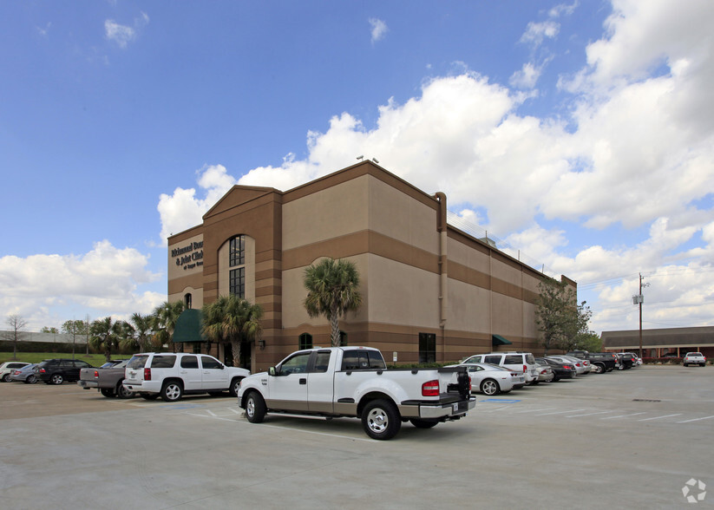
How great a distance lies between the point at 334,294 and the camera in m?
25.6

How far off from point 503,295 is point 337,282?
969 inches

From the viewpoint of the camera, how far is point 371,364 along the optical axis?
12070 millimetres

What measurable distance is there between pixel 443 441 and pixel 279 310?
73.1ft

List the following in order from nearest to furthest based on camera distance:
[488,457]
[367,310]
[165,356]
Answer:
[488,457] → [165,356] → [367,310]

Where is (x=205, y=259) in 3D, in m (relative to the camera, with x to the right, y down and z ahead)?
(-11.05, 0.35, 37.88)

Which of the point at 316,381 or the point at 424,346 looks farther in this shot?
the point at 424,346

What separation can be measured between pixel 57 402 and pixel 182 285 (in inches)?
900

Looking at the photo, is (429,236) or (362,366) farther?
(429,236)

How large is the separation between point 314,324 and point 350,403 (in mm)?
18524

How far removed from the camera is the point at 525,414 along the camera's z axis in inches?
576

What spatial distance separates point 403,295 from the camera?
2961cm

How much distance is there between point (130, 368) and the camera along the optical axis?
1884 cm

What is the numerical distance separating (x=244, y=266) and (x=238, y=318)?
477 cm

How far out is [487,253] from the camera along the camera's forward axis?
141 ft

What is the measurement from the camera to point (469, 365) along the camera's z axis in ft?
70.0

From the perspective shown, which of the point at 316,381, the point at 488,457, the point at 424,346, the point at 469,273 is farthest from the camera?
the point at 469,273

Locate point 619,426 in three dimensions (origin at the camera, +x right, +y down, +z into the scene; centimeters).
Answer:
(608, 398, 1208)

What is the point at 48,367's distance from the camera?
29938mm

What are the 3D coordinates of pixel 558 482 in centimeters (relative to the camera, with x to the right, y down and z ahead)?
(265, 300, 686)

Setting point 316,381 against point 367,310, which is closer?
point 316,381

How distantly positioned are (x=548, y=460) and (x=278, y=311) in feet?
80.0

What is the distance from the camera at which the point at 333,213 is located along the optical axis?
95.5 feet
